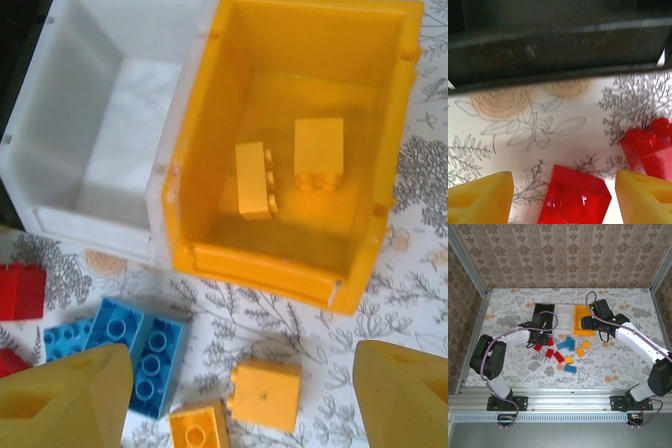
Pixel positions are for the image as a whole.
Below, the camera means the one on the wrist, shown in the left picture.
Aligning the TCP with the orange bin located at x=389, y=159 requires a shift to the right.
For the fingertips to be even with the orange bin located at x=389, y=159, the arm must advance 0.12 metres.
